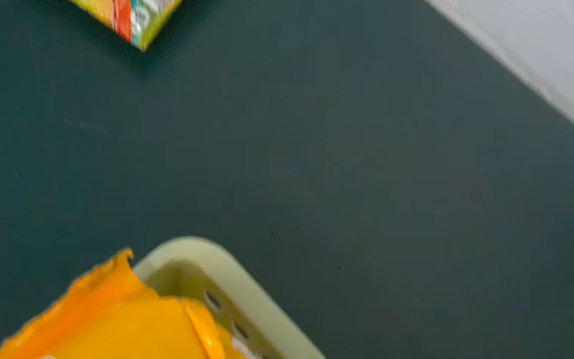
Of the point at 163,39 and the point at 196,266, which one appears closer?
the point at 196,266

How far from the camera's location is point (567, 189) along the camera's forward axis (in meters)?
0.358

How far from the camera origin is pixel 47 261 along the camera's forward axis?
23.7 cm

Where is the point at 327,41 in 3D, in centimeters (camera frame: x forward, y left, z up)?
(36.1, -2.2, 8.2)

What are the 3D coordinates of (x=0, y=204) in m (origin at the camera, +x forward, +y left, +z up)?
(0.243, 0.152, -0.011)

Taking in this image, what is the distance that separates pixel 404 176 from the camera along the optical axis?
0.327 metres

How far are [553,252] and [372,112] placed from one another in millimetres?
133

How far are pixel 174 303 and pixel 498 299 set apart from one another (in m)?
0.233

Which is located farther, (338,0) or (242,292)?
(338,0)

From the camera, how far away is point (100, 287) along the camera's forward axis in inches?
5.18

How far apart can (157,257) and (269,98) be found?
17.8 centimetres

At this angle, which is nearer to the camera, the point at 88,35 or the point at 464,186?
the point at 88,35

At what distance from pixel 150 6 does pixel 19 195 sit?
12.7cm

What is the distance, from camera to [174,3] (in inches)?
12.19

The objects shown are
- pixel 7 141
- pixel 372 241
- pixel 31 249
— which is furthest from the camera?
pixel 372 241

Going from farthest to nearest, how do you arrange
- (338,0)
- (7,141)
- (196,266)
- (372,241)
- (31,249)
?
(338,0), (372,241), (7,141), (31,249), (196,266)

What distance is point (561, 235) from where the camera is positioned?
0.340 meters

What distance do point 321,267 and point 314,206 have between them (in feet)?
0.114

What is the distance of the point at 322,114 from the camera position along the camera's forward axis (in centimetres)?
33.1

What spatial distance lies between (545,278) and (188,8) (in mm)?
267

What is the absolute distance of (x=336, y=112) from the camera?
33.5 cm

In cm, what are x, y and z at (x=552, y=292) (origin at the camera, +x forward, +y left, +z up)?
(31.8, -15.0, -6.5)

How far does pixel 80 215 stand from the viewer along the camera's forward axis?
25.3 cm
